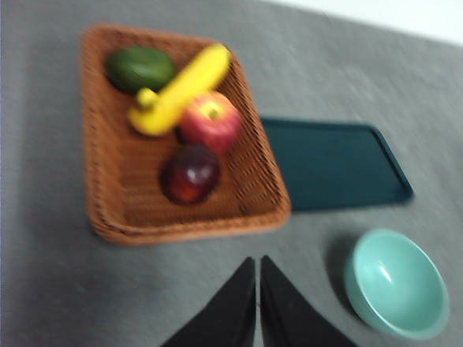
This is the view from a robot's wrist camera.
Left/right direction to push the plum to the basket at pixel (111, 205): left.
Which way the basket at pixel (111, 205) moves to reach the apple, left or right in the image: right.
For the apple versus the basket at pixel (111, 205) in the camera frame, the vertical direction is up.
